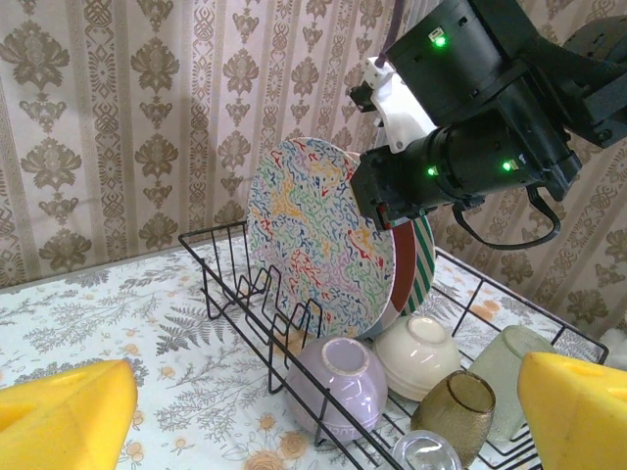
From the hand camera's perspective, the amber cup at [460, 405] is offset from the gripper centerline by 9.1 inches down.
Measured at the fingertips, my distance to the pale-green cup at [505, 367] is 14.6 inches.
With respect to the gripper tips, the lateral displacement of the amber cup at [460, 405] is 5.3 inches to the right.
Measured from the fingertips, the cream bowl at [421, 353] is 15.0 inches away.
